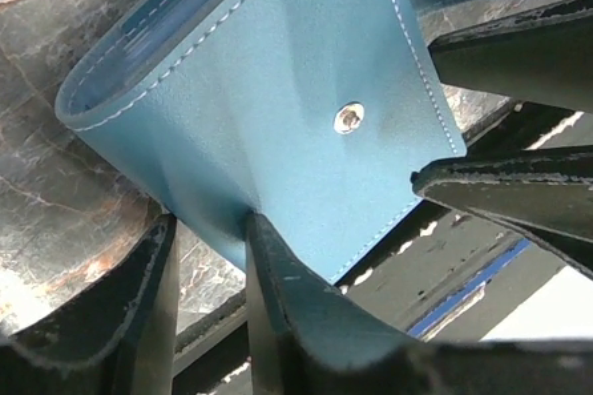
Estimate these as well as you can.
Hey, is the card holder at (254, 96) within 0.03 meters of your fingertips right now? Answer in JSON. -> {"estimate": false}
